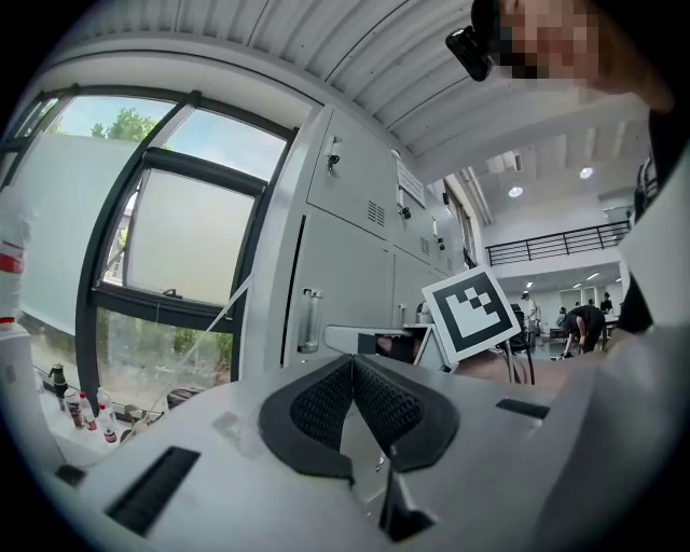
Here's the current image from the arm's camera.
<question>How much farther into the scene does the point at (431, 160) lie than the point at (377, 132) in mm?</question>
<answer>~242 millimetres</answer>
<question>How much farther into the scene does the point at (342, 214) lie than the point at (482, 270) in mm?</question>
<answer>~252 millimetres</answer>
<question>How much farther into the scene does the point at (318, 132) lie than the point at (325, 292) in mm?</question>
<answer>~46 millimetres</answer>
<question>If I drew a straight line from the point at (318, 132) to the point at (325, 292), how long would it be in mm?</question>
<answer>~426 millimetres</answer>
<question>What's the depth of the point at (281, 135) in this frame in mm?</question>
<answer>~1058 millimetres</answer>
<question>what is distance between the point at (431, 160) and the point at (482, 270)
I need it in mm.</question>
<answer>~1967 millimetres</answer>
